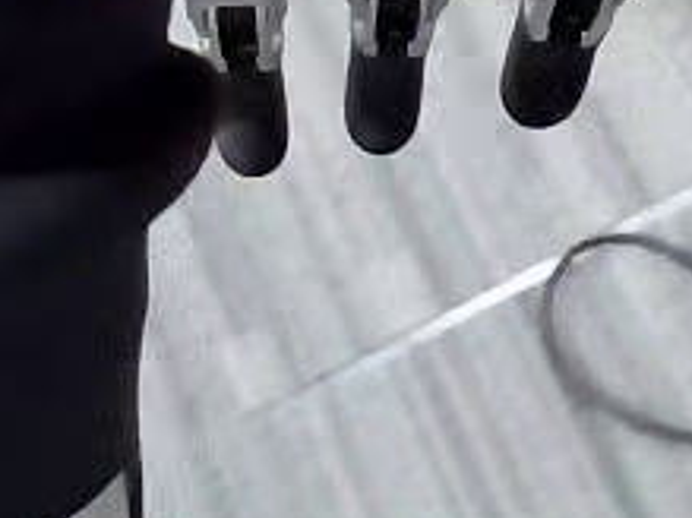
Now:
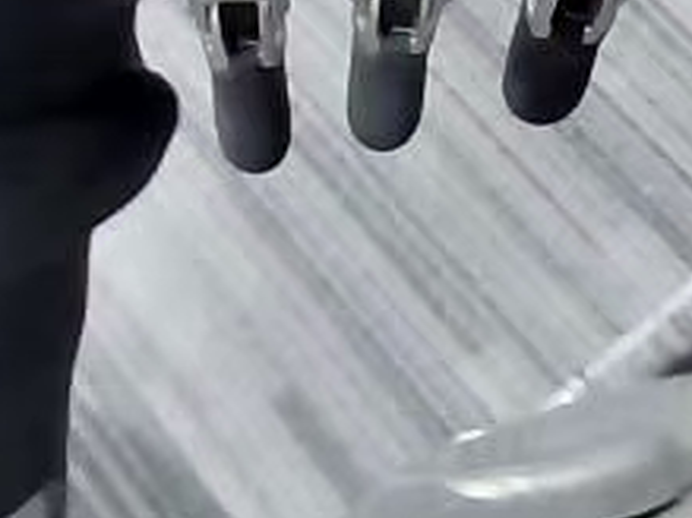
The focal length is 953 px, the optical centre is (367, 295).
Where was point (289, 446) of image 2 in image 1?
hidden
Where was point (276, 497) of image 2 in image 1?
hidden
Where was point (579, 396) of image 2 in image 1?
[314, 402]
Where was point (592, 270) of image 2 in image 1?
[360, 288]
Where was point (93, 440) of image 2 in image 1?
out of view
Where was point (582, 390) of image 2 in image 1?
[318, 397]
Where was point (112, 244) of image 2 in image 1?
out of view
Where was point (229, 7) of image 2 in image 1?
on the gripper
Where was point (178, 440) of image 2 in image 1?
out of view
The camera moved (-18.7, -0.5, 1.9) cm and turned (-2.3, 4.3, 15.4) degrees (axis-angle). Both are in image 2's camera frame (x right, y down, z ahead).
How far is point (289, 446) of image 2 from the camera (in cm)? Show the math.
Match in image 1: hidden, so can't triangulate
Depth by eye ≈ 63.0 cm
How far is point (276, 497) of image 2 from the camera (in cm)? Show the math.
Match in image 1: hidden, so can't triangulate
Depth by eye ≈ 63.1 cm
